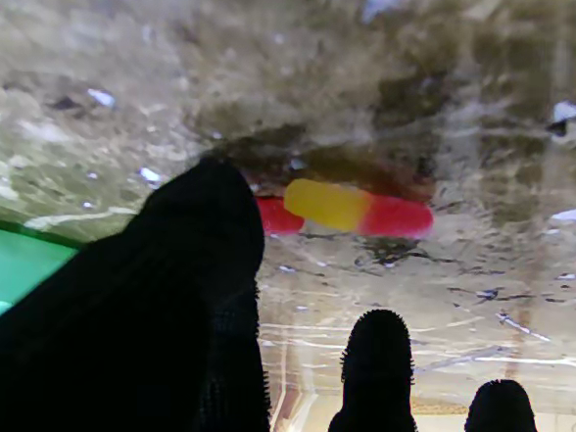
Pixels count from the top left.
The camera is separated from the spot at pixel <37, 114> by 10.7 cm.
Of the spot at pixel <379, 359> and the spot at pixel <112, 84>, the more distant from the viewpoint is the spot at pixel <379, 359>.
The distance from the camera to the spot at pixel <113, 31> is 8.2 cm.
From the viewpoint of this photo, the spot at pixel <190, 124> is 10.1 cm away.
